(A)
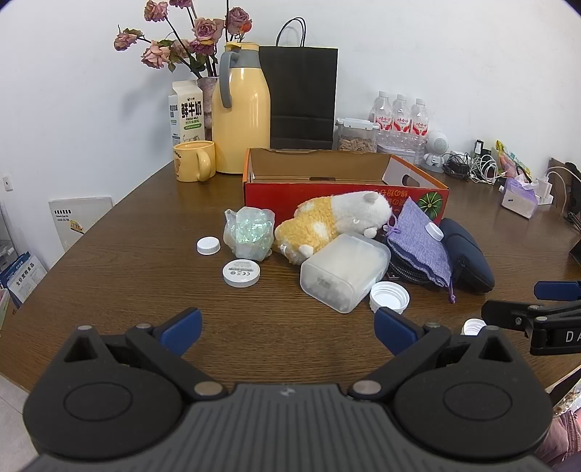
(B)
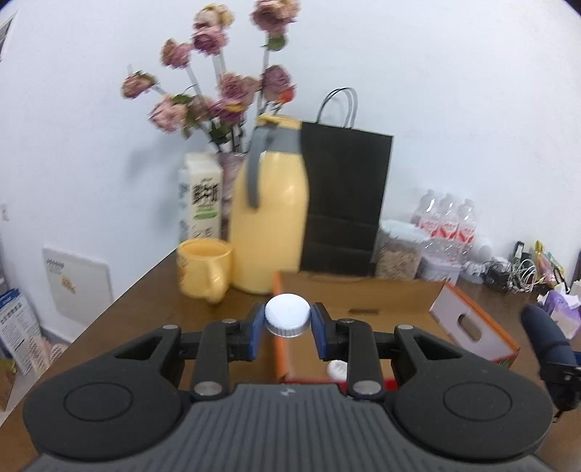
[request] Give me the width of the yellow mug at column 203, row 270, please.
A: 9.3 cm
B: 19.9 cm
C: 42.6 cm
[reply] A: 9.3 cm
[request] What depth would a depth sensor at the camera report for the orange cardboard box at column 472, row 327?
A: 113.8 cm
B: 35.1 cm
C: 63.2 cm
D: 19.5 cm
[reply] B: 35.1 cm
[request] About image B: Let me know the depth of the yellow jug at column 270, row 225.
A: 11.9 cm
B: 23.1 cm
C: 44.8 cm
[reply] C: 44.8 cm
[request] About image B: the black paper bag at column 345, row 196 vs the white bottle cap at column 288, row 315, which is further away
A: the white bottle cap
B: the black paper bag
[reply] B: the black paper bag
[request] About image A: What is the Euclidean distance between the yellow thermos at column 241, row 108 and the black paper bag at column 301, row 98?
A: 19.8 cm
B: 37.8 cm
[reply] A: 19.8 cm
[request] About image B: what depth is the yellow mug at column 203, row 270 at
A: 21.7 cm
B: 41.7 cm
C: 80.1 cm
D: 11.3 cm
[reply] B: 41.7 cm
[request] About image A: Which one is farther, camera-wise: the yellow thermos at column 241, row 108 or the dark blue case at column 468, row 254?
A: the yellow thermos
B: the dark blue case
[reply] A: the yellow thermos
